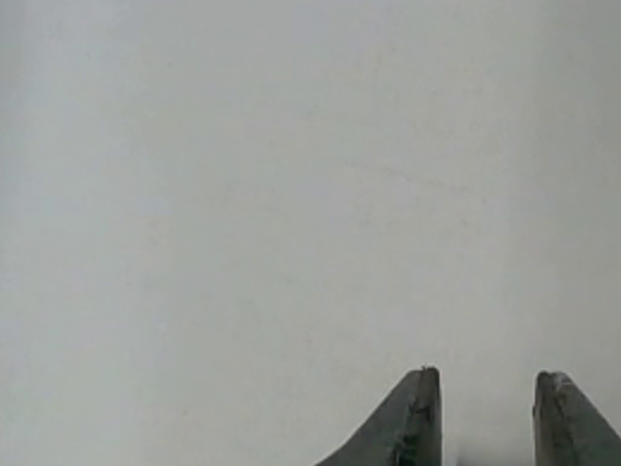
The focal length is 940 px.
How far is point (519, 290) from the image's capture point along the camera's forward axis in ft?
1.071

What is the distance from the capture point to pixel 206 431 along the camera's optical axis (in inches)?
16.65

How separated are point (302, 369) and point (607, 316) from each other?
0.135 m

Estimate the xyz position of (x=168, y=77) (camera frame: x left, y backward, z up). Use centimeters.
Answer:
(5.9, -42.1, 6.6)

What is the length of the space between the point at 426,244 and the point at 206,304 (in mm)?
114

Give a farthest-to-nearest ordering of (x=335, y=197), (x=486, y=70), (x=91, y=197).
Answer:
1. (x=91, y=197)
2. (x=335, y=197)
3. (x=486, y=70)

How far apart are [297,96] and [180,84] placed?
62 millimetres

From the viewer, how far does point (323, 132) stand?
374 millimetres

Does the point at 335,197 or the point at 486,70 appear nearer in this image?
the point at 486,70

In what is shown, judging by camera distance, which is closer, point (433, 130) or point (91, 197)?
point (433, 130)

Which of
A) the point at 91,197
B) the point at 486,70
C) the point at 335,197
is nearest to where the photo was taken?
the point at 486,70

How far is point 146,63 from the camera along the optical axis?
1.405ft

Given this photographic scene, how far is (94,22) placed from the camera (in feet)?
1.462

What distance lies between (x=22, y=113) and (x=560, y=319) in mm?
286

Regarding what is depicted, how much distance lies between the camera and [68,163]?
462 millimetres

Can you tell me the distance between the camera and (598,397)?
0.310 metres

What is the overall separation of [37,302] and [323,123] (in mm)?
191

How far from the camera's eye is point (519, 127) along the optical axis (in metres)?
0.323

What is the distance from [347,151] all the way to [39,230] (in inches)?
7.19

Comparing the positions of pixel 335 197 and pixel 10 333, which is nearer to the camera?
pixel 335 197

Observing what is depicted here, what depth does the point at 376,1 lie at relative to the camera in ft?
1.165

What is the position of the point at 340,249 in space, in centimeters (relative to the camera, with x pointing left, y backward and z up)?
(-1.3, -37.3, -0.7)

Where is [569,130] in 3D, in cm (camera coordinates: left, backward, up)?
(-8.8, -31.1, 3.5)
